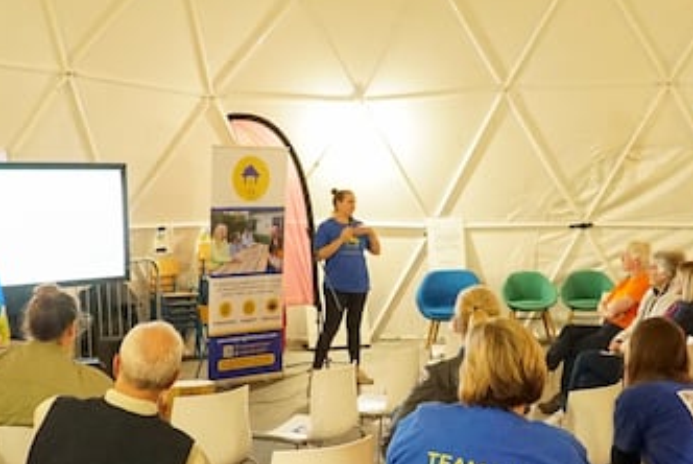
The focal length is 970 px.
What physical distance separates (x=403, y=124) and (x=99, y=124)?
12.0 feet

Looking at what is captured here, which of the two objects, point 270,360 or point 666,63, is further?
point 666,63

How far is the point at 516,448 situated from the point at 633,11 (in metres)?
9.34

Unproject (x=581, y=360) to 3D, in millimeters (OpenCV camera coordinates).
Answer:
(1349, 737, 5424)

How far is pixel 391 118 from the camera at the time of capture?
12247mm

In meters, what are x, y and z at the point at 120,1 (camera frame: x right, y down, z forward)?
(-2.35, -2.42, 10.65)

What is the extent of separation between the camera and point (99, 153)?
1075cm

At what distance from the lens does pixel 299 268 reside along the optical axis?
39.2 ft

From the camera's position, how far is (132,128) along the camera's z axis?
11078 millimetres

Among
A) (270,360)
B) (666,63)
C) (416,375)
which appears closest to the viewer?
(416,375)

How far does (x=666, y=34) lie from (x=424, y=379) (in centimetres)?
792

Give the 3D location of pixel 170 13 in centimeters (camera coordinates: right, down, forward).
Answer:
(-191, -240, 1109)

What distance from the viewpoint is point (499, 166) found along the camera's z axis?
12.0 m

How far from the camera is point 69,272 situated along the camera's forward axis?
945 centimetres

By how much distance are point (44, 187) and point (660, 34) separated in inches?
276

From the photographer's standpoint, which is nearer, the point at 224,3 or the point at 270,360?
the point at 270,360

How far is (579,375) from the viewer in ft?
17.8

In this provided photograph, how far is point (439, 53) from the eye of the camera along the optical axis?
39.2ft

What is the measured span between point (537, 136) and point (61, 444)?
930 centimetres

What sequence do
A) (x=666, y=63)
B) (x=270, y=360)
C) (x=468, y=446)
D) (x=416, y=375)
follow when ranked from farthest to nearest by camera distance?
1. (x=666, y=63)
2. (x=270, y=360)
3. (x=416, y=375)
4. (x=468, y=446)

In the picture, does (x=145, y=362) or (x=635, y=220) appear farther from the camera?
(x=635, y=220)

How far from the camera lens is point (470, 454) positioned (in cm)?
300

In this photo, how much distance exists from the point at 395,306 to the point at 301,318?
1.20 m
